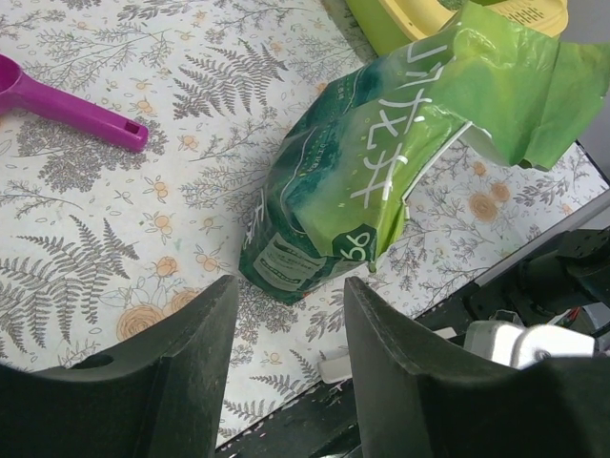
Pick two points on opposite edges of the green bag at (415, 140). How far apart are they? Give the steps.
True span ≈ 29.1 cm
Endpoints: (244, 240), (578, 45)
Span in the image = √((578 - 244)² + (240 - 45)²) = 387 px
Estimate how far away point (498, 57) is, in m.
0.29
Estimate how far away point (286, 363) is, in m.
0.36
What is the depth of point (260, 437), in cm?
33.6
